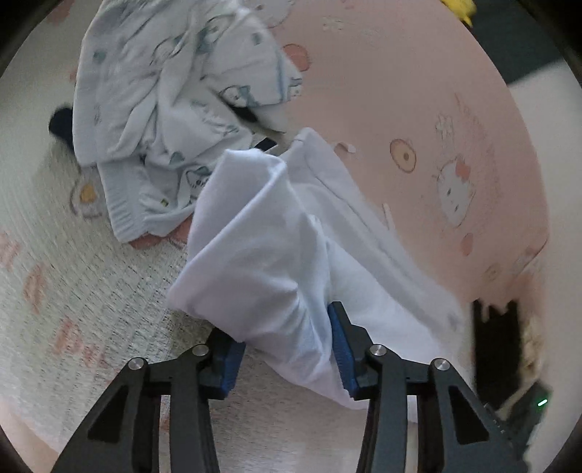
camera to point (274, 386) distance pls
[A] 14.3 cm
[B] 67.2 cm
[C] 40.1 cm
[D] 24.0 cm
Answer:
[A]
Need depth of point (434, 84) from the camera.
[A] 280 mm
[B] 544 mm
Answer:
[A]
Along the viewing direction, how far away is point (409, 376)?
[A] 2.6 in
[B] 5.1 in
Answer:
[A]
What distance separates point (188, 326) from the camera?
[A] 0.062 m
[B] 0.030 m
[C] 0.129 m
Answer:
[C]
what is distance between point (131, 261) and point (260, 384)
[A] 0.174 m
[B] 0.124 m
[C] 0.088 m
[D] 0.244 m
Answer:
[B]
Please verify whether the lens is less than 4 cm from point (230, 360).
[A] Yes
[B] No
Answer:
[B]
